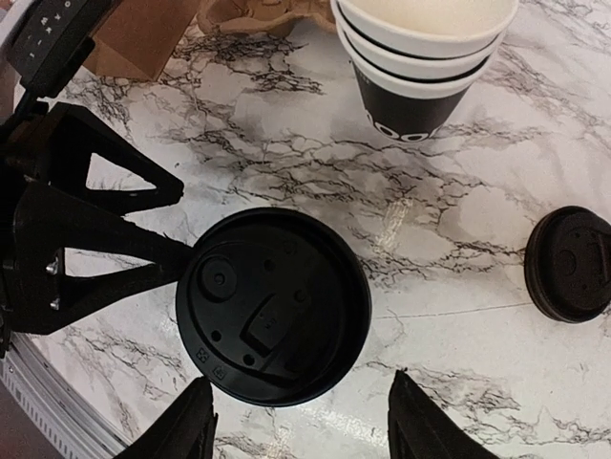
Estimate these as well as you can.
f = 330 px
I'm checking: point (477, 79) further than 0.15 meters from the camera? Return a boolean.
True

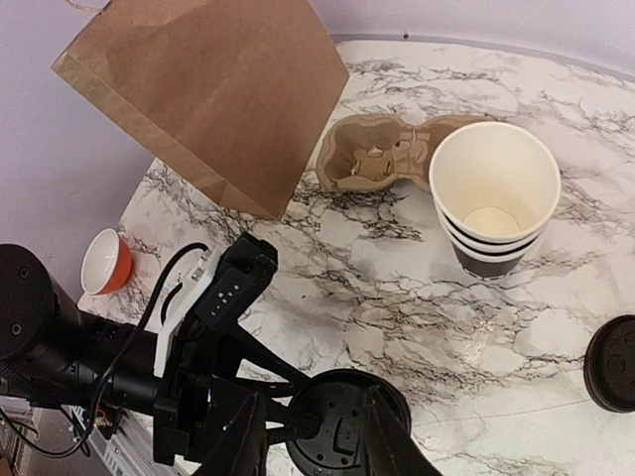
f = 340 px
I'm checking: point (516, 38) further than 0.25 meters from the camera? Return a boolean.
True

